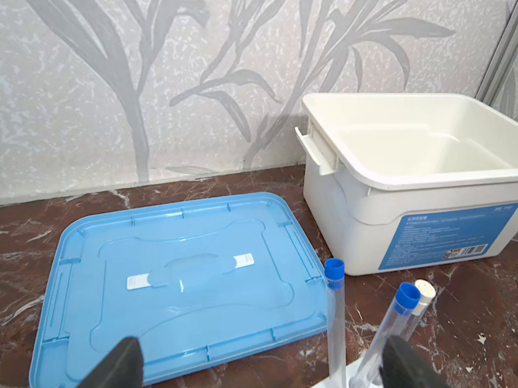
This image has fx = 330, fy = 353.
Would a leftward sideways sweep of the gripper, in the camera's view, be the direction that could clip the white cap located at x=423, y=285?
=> no
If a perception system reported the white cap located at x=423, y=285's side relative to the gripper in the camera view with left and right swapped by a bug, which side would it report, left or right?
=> left
